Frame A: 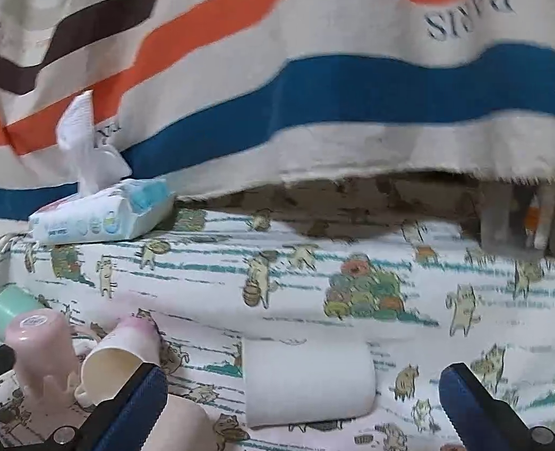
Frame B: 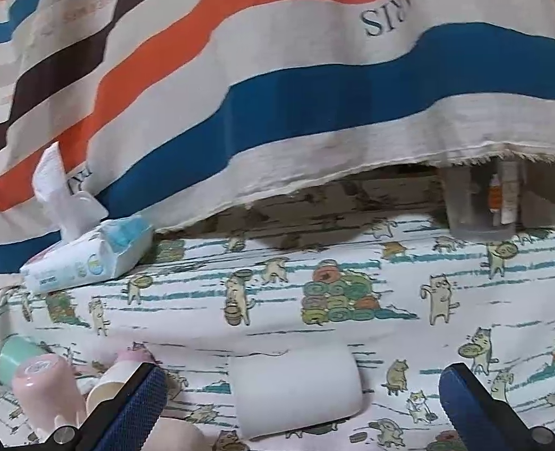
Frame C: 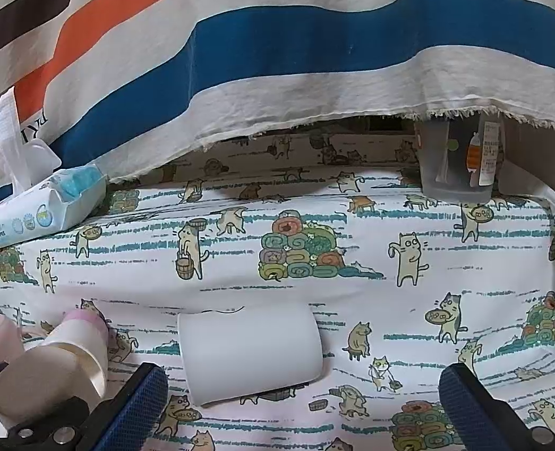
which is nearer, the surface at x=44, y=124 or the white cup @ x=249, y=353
white cup @ x=249, y=353

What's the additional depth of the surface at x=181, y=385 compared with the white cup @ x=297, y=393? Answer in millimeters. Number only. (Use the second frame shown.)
124

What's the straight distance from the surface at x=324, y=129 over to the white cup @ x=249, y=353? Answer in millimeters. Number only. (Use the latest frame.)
306

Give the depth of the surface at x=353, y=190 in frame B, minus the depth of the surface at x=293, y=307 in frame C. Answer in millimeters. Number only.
185

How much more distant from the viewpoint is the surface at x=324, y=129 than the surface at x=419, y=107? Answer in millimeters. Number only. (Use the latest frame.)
185

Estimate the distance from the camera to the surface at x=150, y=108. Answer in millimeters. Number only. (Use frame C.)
325

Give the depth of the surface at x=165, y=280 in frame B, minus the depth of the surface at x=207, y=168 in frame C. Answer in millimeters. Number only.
-97

